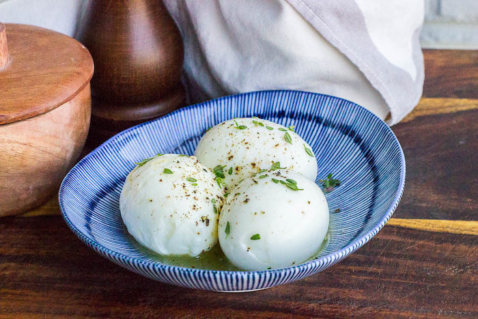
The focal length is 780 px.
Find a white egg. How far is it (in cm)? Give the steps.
Position in the image: (255, 149)
Edge pixels: (197, 145), (313, 154)
Apparent size = √((313 - 197)² + (154 - 145)²) = 116 px
True size ≈ 5.7 cm
Depth = focal length × true size / apparent size = 780 × 5.7 / 116 = 38.3 cm
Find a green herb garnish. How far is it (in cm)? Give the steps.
Position in the image: (289, 184)
Edge pixels: (272, 178), (303, 189)
Apparent size = √((303 - 272)² + (189 - 178)²) = 33 px
True size ≈ 1.4 cm
Depth = focal length × true size / apparent size = 780 × 1.4 / 33 = 33.1 cm
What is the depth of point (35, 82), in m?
0.358
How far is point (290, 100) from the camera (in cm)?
42.7
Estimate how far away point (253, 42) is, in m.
0.426
